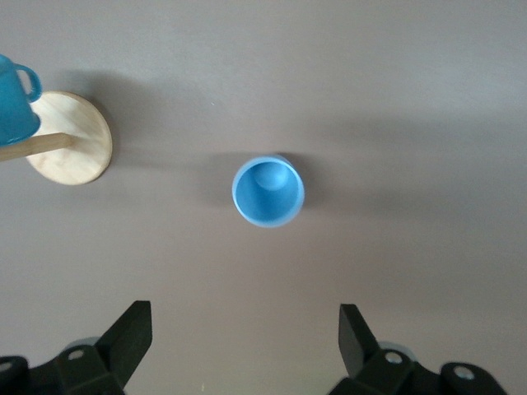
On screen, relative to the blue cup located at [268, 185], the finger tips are lower.
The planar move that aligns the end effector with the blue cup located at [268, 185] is 1.3 cm right and 5.8 cm up.
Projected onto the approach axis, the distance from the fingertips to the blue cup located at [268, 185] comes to 29.8 cm.
